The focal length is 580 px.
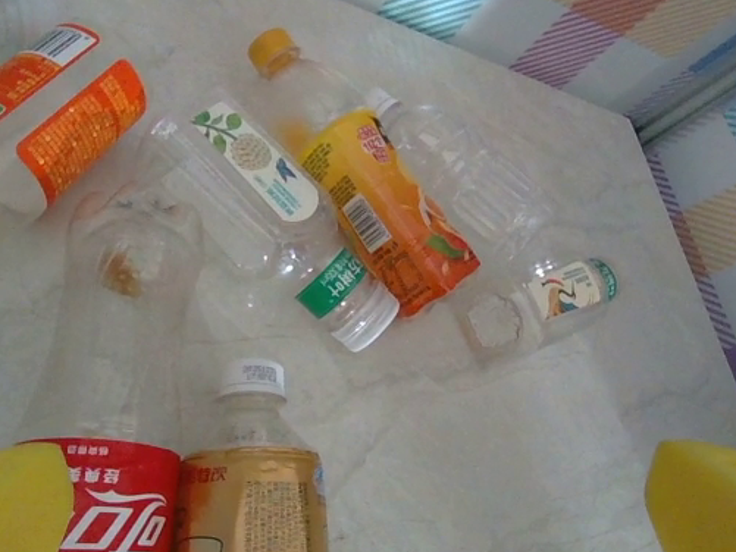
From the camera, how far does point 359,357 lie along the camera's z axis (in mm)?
354

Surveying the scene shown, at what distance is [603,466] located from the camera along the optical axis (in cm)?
43.3

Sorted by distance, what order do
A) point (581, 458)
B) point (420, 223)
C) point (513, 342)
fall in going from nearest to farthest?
point (420, 223) < point (513, 342) < point (581, 458)

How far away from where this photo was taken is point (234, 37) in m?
0.407

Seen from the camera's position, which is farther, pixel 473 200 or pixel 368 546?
pixel 473 200

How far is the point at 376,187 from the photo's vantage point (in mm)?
344

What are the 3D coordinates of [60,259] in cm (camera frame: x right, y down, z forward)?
(-15.2, -0.8, 28.0)

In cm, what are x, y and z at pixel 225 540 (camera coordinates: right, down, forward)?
(-5.3, 9.8, 21.5)

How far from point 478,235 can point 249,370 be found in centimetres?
19.6

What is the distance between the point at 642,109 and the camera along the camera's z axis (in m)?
0.730

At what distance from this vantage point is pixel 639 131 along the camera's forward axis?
0.749 metres

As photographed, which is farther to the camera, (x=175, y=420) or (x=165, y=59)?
(x=165, y=59)

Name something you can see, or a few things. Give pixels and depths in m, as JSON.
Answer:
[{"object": "plastic bottles", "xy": [384, 218], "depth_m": 0.344}]

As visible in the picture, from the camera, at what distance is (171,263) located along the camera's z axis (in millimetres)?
289

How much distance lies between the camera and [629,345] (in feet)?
1.696

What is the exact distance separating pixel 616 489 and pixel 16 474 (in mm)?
439

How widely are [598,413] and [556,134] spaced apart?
0.969 feet

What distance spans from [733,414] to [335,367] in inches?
17.25
